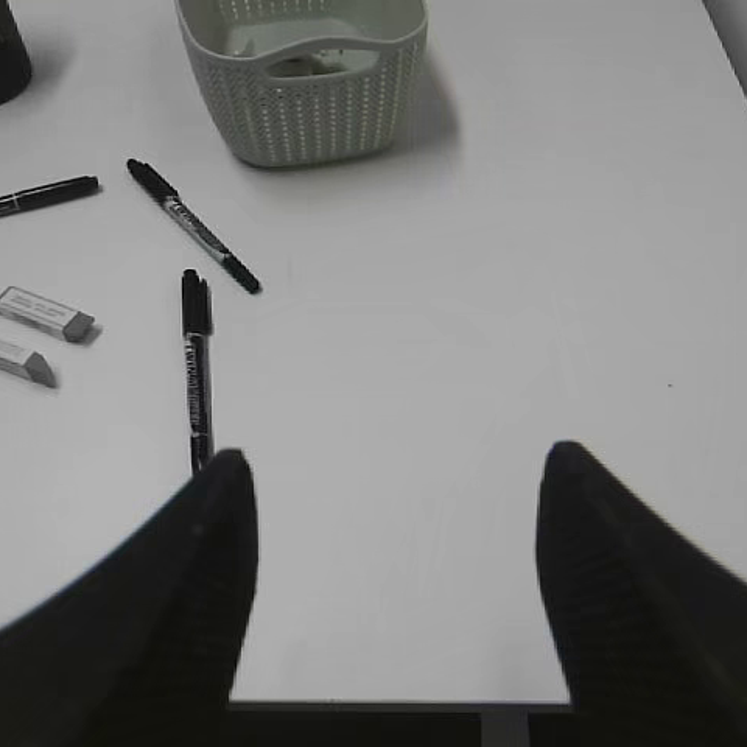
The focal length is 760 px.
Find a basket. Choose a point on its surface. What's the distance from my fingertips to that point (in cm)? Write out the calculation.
Where the fingertips would meet: at (401, 504), depth ≈ 12.1 cm
Basket: at (307, 81), depth ≈ 45.1 cm
Forward = object depth - fingertip depth = 45.1 - 12.1 = 33.0 cm
Right of the fingertips ≈ -5.9 cm
Down from the fingertips ≈ -18.0 cm
Distance = sqrt(forward^2 + right^2 + down^2) = sqrt(33.0^2 + (-5.9)^2 + (-18.0)^2) = 38.1 cm
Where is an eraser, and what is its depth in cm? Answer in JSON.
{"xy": [21, 361], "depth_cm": 39.6}
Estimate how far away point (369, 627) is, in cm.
33.6
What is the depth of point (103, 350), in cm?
42.1
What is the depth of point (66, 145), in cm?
52.3
